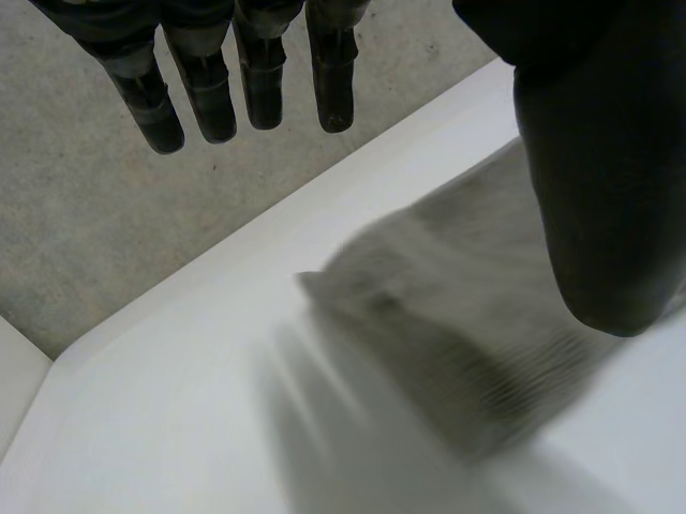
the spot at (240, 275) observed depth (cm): 49.3
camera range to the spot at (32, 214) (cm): 57.1
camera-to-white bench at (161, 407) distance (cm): 34.1
